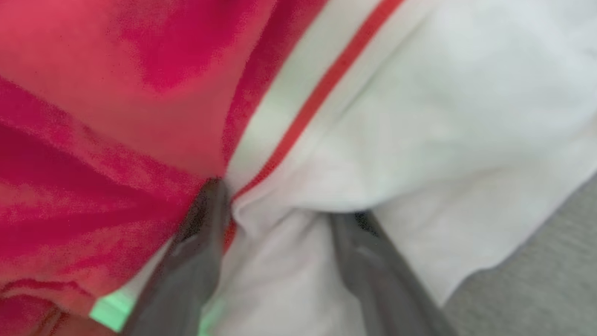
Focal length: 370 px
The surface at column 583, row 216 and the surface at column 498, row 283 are three centimetres apart.
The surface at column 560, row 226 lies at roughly nine centimetres from the camera.
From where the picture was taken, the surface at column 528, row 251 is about nine centimetres away.
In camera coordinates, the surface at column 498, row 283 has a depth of nine centimetres.
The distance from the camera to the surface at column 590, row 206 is nine centimetres.
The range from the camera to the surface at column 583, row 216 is nine centimetres.
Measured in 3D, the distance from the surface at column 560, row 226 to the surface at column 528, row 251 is one centimetre.
